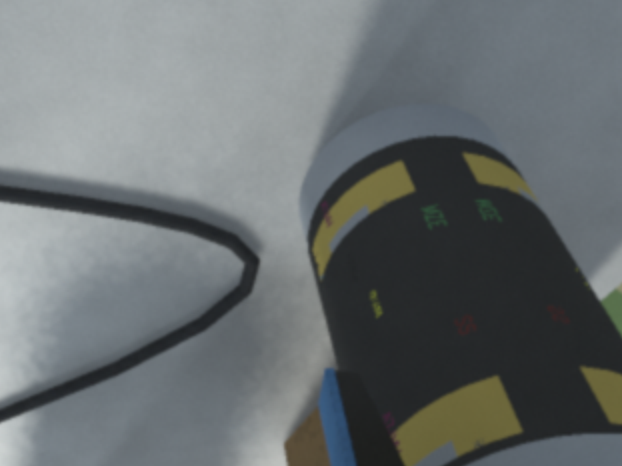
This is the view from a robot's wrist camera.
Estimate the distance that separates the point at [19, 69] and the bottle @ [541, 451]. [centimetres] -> 13.6 cm.
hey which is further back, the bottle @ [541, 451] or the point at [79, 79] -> The point at [79, 79].
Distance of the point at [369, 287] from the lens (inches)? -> 7.1 in.
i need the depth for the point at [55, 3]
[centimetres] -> 18.7 cm.
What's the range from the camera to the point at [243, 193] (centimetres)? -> 22.7 cm.
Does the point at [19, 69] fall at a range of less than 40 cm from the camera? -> Yes.
